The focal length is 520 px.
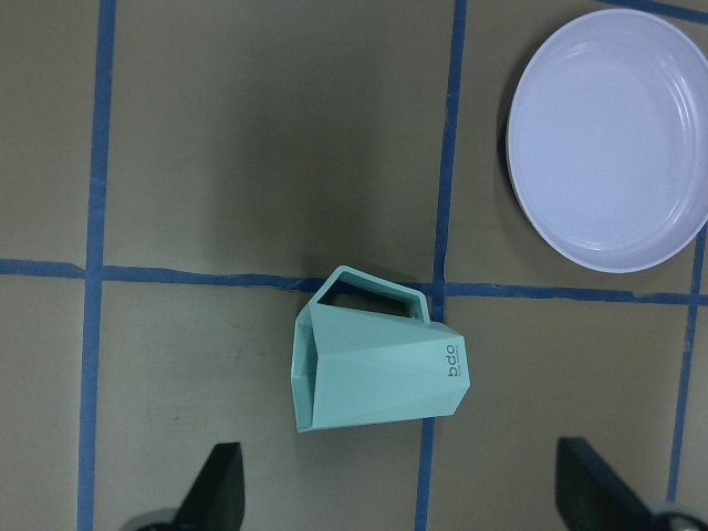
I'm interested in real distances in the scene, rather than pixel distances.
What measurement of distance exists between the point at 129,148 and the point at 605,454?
1.478ft

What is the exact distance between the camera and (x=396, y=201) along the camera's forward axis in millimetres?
378

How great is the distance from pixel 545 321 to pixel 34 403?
374mm

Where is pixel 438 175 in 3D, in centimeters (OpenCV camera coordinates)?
(5.6, -6.7, 38.4)

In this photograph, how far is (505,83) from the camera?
389 millimetres

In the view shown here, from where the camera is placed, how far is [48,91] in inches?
12.30

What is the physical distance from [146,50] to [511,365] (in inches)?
13.70

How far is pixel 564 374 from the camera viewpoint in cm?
43.2

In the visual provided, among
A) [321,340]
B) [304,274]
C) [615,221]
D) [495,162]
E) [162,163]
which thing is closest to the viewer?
[321,340]

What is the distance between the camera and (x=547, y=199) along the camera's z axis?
39.9 centimetres

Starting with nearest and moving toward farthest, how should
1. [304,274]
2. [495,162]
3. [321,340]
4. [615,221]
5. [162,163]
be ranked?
1. [321,340]
2. [162,163]
3. [304,274]
4. [495,162]
5. [615,221]

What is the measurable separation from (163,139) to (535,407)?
1.149 feet

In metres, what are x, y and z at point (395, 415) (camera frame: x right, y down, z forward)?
(0.020, 0.092, 0.318)

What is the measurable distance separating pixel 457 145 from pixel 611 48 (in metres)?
0.15

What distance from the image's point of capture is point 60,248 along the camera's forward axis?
0.32 meters

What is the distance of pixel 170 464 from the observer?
35.6cm

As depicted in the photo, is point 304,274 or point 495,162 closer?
point 304,274

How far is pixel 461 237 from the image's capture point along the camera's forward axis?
394mm

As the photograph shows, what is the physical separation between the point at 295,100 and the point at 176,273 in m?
0.14

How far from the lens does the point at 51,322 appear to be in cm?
32.8

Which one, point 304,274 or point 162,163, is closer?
point 162,163

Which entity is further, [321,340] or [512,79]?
[512,79]

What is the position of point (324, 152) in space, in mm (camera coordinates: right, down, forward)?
(-27, -79, 361)
